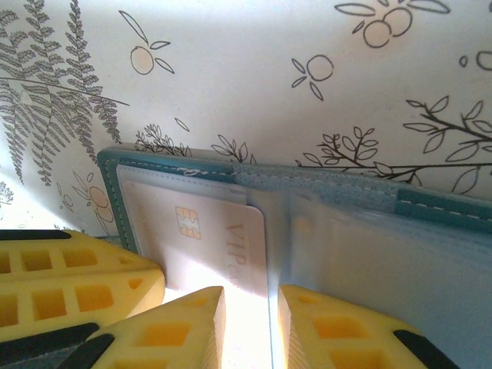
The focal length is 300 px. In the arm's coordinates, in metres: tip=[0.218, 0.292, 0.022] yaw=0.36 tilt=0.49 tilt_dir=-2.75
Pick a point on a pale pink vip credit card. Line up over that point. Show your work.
Pale pink vip credit card: pixel (205, 241)
Where the gripper would land: (257, 290)
Offset right in the picture: about -0.019 m
Offset up in the picture: about 0.012 m
Picture right, in the arm's axes = (cos(yaw), sin(yaw)) = (cos(0.36), sin(0.36)) = (0.936, 0.352)
Picture up, in the arm's axes = (-sin(yaw), cos(yaw)) = (-0.352, 0.936)
Move = offset right * picture right + offset up * picture up = -0.019 * (0.936, 0.352) + 0.012 * (-0.352, 0.936) = (-0.022, 0.005) m
New position = tip + move = (0.218, 0.292) + (-0.022, 0.005) = (0.196, 0.297) m
Length of the move = sqrt((-0.022)^2 + 0.005^2) = 0.023 m
Lined up before moving (within 0.02 m)? 0.023 >= 0.02, so no
